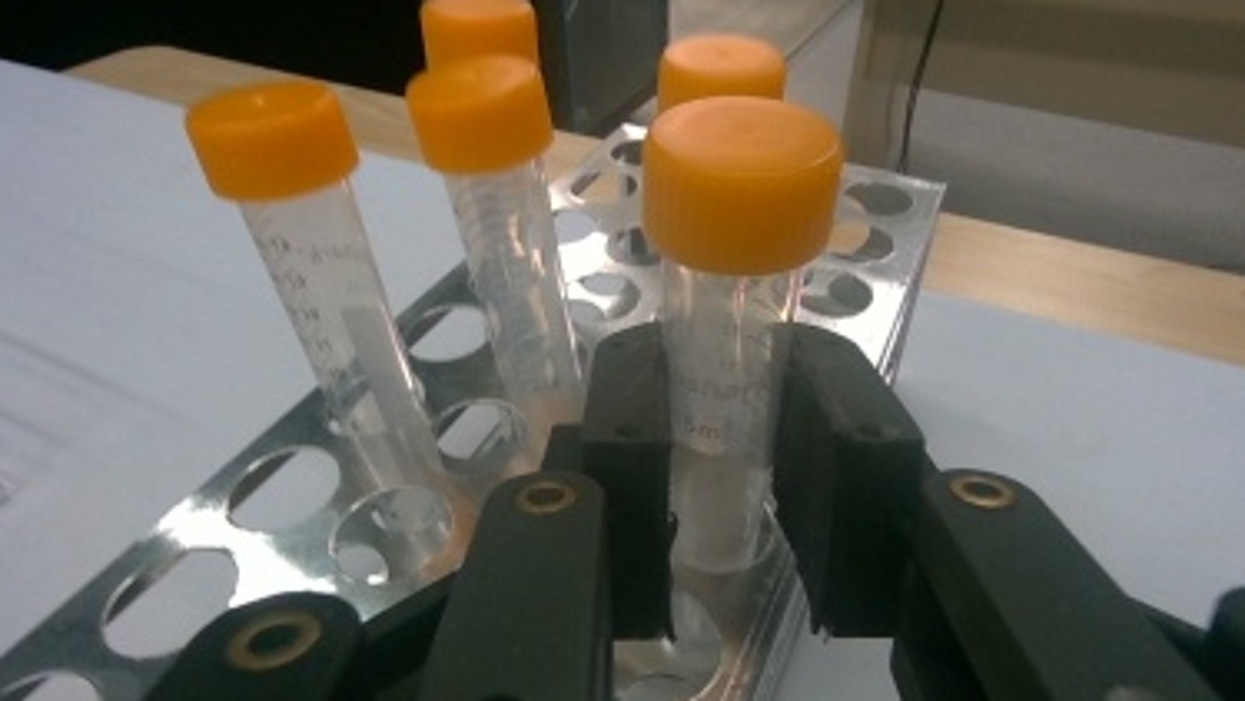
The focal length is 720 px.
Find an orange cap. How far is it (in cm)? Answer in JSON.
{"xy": [742, 154], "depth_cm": 6.8}
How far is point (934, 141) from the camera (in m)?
1.937
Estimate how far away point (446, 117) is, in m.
0.104
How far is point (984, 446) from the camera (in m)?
0.232
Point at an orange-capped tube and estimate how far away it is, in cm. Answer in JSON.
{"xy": [715, 64], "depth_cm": 11.5}
